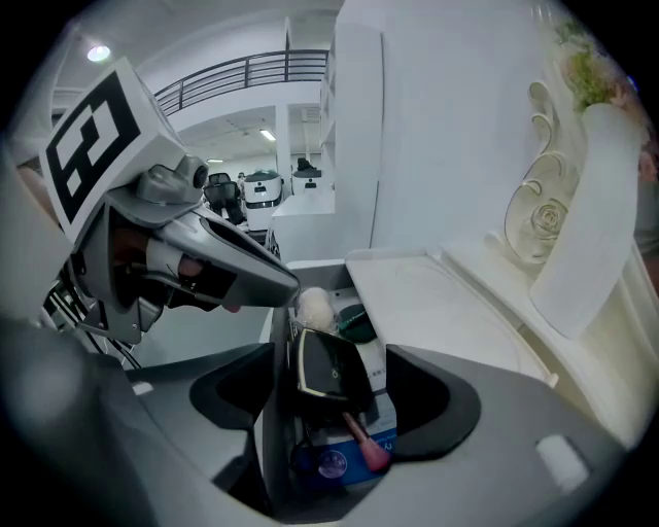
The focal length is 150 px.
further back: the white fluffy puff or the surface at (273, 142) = The surface at (273, 142).
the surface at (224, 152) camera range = 266.6 centimeters.
